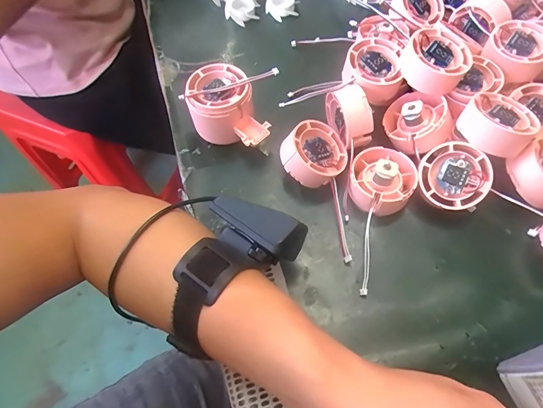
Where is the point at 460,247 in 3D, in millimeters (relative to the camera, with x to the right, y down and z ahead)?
(153, 35, 289)

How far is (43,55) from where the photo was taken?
53.8cm

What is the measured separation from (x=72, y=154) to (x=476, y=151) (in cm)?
76.3

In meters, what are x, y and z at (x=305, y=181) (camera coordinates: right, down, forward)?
(0.029, -0.019, 0.305)

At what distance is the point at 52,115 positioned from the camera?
646 mm

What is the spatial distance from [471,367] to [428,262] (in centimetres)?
7.7

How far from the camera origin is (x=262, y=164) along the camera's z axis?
0.342 meters

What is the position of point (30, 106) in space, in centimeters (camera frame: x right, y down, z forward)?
(-42.0, -17.0, 64.0)

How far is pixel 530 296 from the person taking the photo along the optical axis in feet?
0.866

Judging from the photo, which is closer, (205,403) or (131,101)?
(205,403)

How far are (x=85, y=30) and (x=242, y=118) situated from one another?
426 millimetres

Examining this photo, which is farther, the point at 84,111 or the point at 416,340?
the point at 84,111

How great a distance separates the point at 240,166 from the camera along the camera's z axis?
0.343 m

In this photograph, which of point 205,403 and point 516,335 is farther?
point 205,403

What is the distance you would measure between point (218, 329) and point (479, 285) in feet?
0.648

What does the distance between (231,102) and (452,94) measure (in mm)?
191

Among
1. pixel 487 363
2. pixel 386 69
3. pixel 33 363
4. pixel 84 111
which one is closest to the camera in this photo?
pixel 487 363

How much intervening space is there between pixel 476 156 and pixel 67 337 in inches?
43.07

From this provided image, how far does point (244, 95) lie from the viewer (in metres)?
0.311

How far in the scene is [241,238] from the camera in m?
0.251

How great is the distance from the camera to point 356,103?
0.298 metres

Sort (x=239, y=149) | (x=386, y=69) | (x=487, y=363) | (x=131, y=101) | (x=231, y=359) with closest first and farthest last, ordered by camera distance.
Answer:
(x=231, y=359) < (x=487, y=363) < (x=386, y=69) < (x=239, y=149) < (x=131, y=101)

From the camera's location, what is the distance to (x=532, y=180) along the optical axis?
10.88 inches
